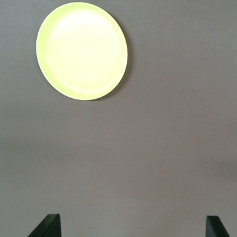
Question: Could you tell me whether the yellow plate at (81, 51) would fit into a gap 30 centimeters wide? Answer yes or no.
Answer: yes

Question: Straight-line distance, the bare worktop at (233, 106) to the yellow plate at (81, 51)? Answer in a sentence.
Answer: The real-world distance between the bare worktop at (233, 106) and the yellow plate at (81, 51) is approximately 32.9 centimeters.

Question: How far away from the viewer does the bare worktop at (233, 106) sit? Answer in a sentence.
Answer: In this image, the depth of the bare worktop at (233, 106) is roughly 50.5 centimeters.

